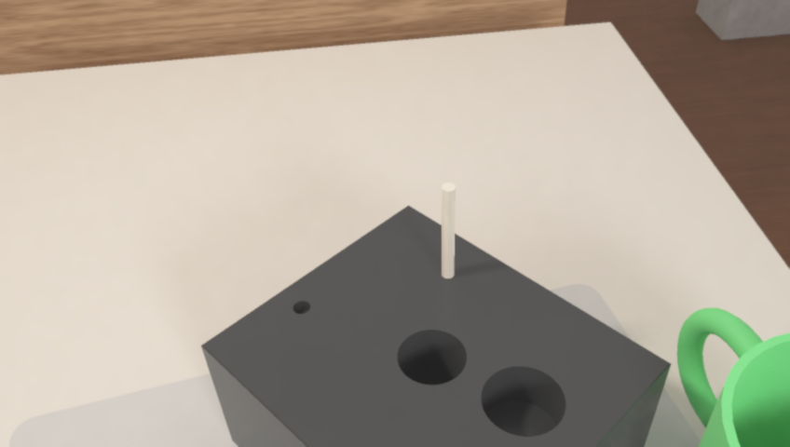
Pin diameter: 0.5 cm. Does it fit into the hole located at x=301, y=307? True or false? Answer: True
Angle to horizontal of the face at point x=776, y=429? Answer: 90°
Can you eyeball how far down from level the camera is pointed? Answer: 41°
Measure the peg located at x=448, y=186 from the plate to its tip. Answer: 4.5 cm
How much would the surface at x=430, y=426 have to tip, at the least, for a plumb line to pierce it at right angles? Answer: 0°
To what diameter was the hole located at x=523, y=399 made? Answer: 2.8 cm
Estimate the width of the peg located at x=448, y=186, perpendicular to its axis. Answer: 0.5 cm
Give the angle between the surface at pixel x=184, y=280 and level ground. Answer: 0°
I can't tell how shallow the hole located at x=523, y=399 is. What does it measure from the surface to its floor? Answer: 2.1 cm
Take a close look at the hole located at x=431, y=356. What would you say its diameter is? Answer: 2.5 cm
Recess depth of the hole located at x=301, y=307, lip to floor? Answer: 0.5 cm
